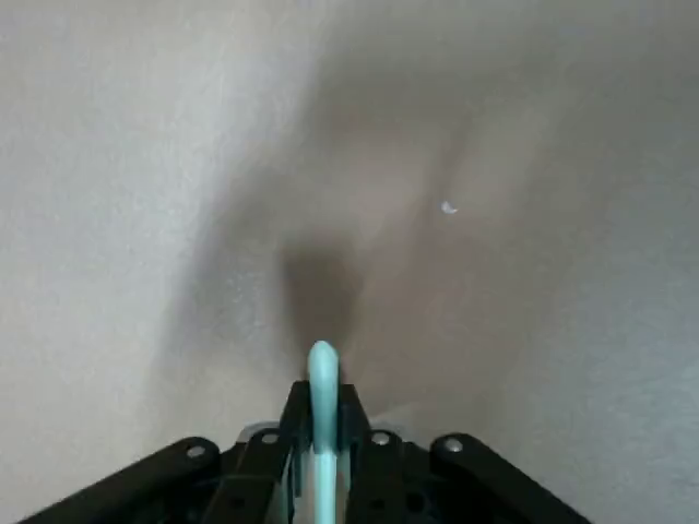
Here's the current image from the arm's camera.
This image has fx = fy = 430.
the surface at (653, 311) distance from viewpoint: 0.13 m.
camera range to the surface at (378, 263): 0.14 m.
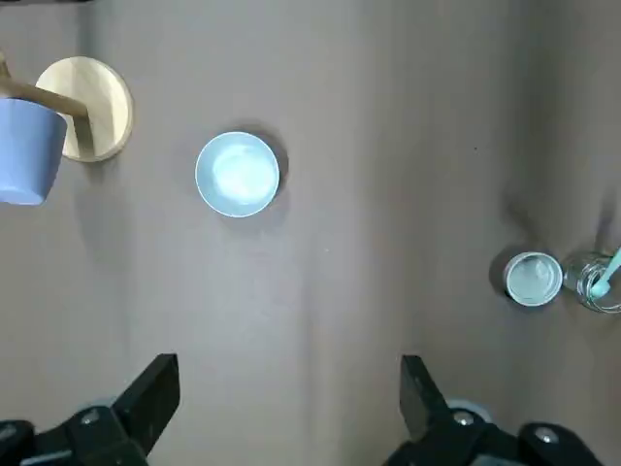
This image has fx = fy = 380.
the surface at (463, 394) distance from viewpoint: 0.62 m.
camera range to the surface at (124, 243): 0.60 m.
